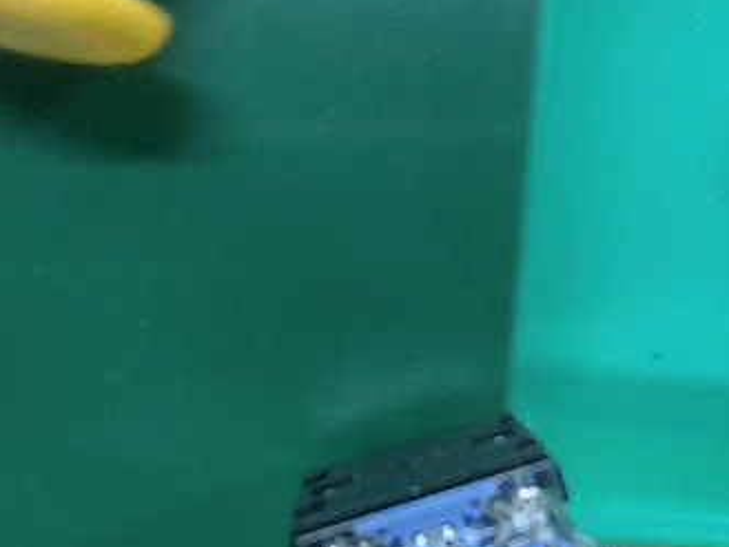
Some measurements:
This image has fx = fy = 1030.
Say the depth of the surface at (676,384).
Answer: 24.0 centimetres
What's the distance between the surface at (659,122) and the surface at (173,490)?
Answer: 14.0 centimetres
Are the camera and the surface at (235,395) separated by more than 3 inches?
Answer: yes
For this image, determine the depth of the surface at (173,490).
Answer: 15.6 centimetres
